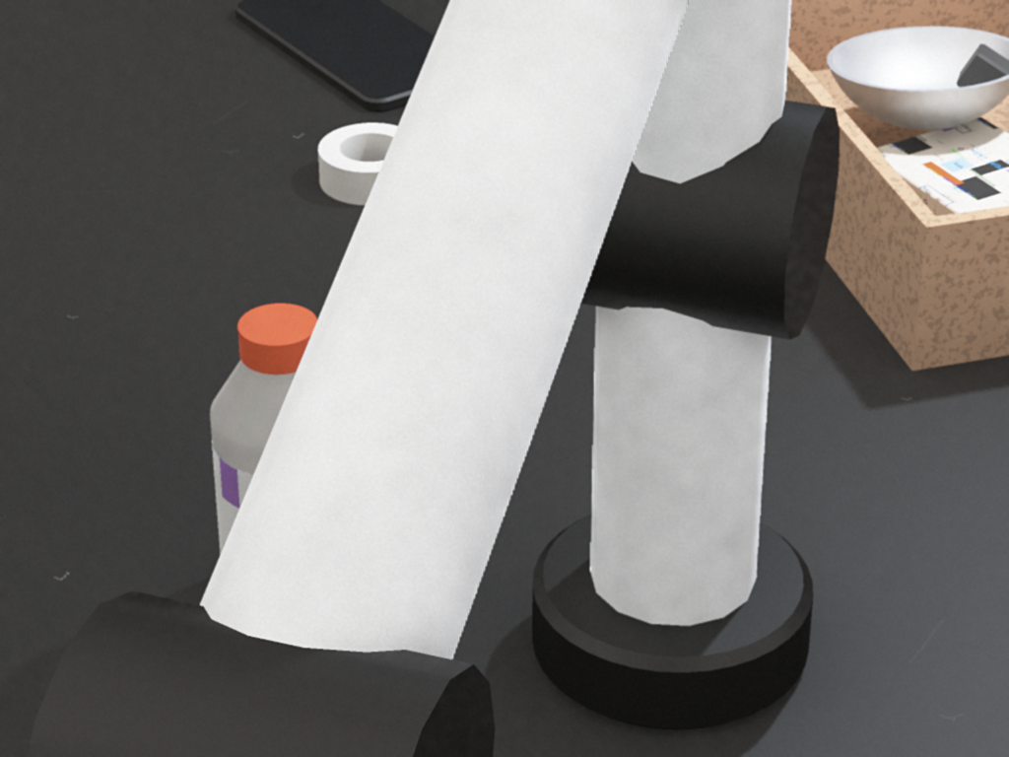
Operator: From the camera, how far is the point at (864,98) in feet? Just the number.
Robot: 4.3
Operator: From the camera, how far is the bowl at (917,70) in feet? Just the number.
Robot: 4.5
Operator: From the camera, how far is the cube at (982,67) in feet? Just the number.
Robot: 4.3
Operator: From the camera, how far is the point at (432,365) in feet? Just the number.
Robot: 2.1
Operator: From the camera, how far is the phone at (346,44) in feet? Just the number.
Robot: 4.8
